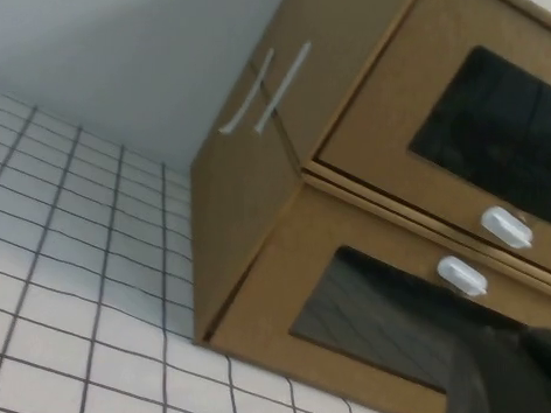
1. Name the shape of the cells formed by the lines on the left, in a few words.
Four-sided, roughly rectangular
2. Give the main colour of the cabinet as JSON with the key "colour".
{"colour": "brown"}
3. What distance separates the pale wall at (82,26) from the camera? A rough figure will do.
66 centimeters
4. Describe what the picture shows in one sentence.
A tilted close-up shows a brown cabinet with pale handles and dark rectangular panels, beside a white surface marked with a dark grid.
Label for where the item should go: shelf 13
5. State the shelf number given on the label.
Shelf 13
